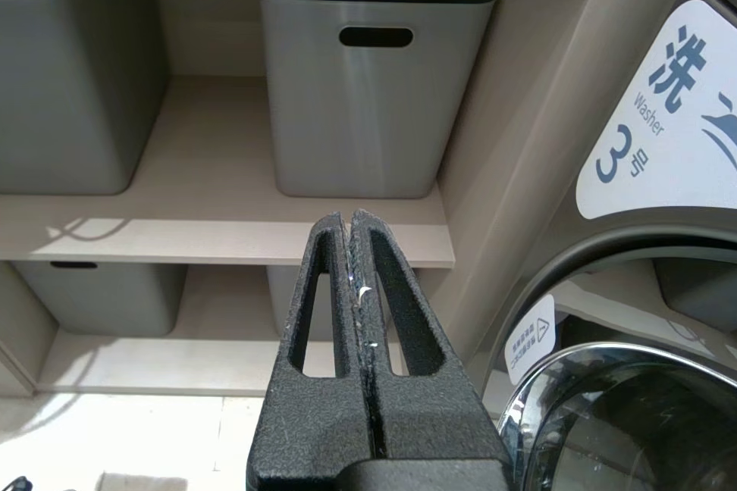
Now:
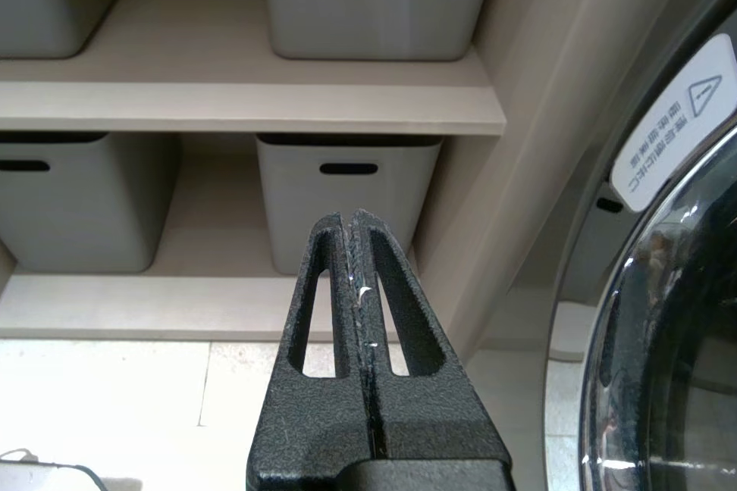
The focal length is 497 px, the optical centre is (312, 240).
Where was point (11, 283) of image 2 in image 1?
[56, 343]
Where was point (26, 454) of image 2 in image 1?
out of view
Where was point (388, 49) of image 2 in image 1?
[367, 191]
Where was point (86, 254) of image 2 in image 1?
[119, 322]
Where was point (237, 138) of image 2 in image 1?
hidden
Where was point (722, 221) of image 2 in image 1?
[556, 402]
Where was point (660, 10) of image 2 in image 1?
[548, 220]
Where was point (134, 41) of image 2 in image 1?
[167, 175]
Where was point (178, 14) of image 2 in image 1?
[201, 145]
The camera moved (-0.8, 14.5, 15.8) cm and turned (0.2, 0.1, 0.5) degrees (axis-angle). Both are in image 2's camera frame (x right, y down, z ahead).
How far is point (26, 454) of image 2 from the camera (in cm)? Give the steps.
Same point in image 1: out of view, so can't triangulate
Depth by eye: about 69.8 cm
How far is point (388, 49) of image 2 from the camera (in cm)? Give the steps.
Same point in image 1: (367, 191)
Lens distortion: small
With the camera's turn undone = (367, 191) rotated by (-0.2, -0.1, -0.5) degrees = (366, 192)
Shift in y = 192 - 49 = 143 px
Pixels from centre = 192 - 240 = -48 px
Depth = (focal length * move down - pixels from centre * move ahead) / shift = (497 * 14.5 - (-48) * 15.8) / 143 = (7206.5 - (-758.4)) / 143 = 7964.9 / 143 = 55.7 cm
